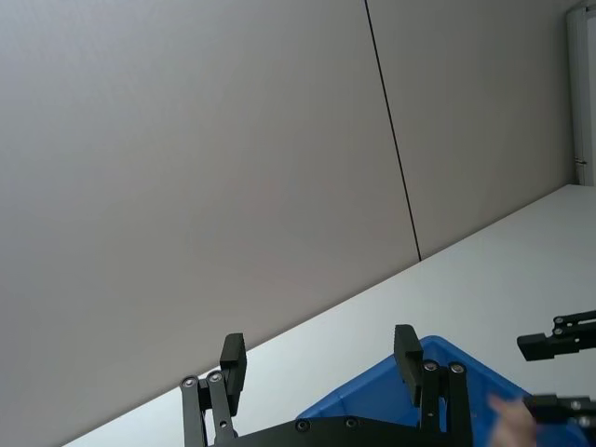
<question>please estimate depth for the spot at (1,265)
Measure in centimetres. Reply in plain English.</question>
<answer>The camera is separated from the spot at (1,265) by 43cm.</answer>
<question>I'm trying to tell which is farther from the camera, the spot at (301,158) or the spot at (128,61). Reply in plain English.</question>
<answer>From the camera's viewpoint, the farther of the spot at (301,158) and the spot at (128,61) is the spot at (301,158).</answer>
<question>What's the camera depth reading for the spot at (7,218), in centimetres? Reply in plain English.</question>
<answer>From where the picture was taken, the spot at (7,218) is about 43cm away.</answer>
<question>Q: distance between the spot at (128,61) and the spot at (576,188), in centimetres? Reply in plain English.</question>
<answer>The distance of the spot at (128,61) from the spot at (576,188) is about 89cm.</answer>
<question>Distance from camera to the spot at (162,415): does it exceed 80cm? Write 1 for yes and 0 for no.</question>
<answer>0</answer>
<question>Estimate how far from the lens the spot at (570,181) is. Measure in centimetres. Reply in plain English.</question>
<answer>The spot at (570,181) appears at a camera distance of 82cm.</answer>
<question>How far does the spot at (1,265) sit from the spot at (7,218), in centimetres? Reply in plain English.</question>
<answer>From the spot at (7,218) to the spot at (1,265) it is 6cm.</answer>
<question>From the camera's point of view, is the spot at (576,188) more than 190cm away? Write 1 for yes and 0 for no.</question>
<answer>0</answer>
